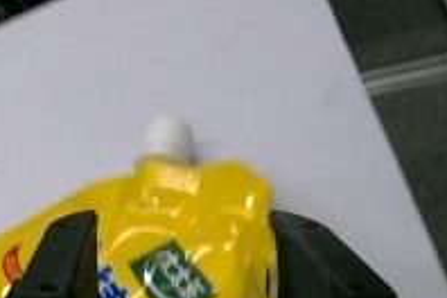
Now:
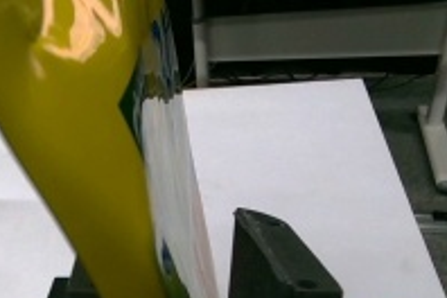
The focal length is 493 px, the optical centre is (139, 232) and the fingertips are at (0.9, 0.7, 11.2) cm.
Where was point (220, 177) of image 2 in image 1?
[122, 65]
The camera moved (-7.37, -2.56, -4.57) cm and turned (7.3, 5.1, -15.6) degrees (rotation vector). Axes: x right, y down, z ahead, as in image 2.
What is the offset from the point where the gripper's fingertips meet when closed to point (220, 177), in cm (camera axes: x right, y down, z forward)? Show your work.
Match in image 1: (122, 65)
Lens distortion: small
With the camera's turn undone = (122, 65) rotated by (-7.3, -5.1, 15.6) degrees = (116, 127)
Disparity in x = 116 - 220 = -104 px
Pixels from centre = 116 - 139 = -23 px
Depth = (focal length * move right - pixels from centre * move ahead) / disparity = (493 * (-7.37) - (-23) * (-4.57)) / (-104) = (-3633.41 - 105.11) / (-104) = -3738.52 / (-104) = 35.9 cm
Right of the camera = (x - centre x) * depth / focal length = (220 - 139) * 35.9 / 493 = 5.9 cm
Down from the camera = (y - centre y) * depth / focal length = (177 - 232) * 35.9 / 493 = -4.0 cm
Offset = (right, down, depth) - fingertips = (5.9, -4.0, 35.9) - (0.9, 0.7, 11.2) = (5.0, -4.7, 24.7) cm
Would the fingertips close on that exact spot? no
